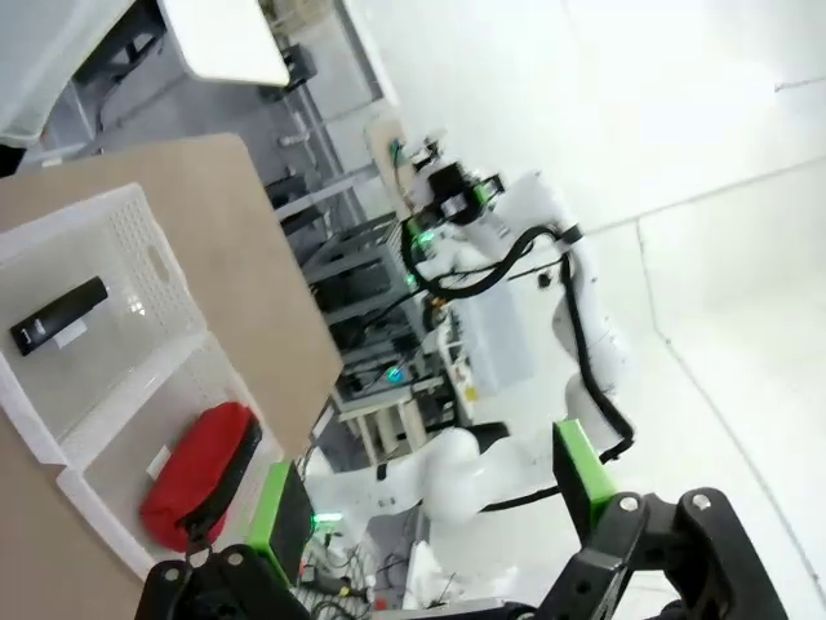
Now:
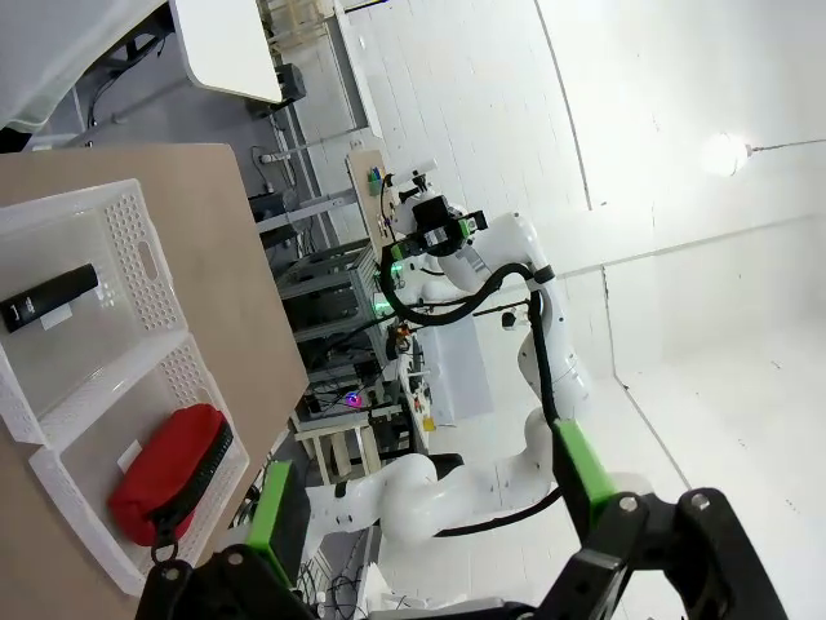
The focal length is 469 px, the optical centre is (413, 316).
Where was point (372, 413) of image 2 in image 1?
[413, 388]
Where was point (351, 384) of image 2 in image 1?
[391, 359]
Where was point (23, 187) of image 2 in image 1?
[22, 209]
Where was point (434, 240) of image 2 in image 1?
[451, 210]
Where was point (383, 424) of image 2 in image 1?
[426, 397]
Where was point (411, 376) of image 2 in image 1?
[450, 346]
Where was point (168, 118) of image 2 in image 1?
[179, 113]
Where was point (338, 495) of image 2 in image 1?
[380, 477]
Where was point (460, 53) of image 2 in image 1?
[468, 16]
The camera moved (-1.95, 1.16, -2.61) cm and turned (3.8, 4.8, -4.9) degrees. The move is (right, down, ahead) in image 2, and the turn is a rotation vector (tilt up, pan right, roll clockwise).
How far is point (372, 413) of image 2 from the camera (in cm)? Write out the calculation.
Same point in image 1: (413, 388)
Lens distortion: small
Without the rotation = (413, 388) rotated by (-3.8, -4.8, 4.9) degrees = (366, 419)
Shift in x = 366 - 372 = -6 px, too small to triangulate
Depth by eye ~ 280.3 cm
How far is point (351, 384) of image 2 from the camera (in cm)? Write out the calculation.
Same point in image 1: (391, 359)
Lens distortion: small
Without the rotation = (391, 359) rotated by (-3.8, -4.8, 4.9) degrees = (346, 387)
Shift in x = 346 - 351 = -5 px, too small to triangulate
Depth by eye ~ 292.1 cm
